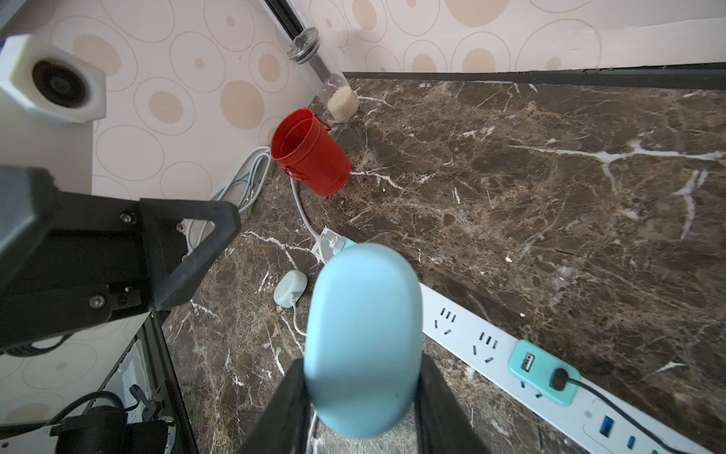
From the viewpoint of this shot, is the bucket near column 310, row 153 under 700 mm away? yes
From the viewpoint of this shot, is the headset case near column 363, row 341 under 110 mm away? yes
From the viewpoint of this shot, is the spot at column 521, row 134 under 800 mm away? yes
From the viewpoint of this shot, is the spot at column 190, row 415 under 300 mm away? no
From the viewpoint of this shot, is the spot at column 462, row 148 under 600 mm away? yes
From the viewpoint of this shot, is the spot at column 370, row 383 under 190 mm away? yes
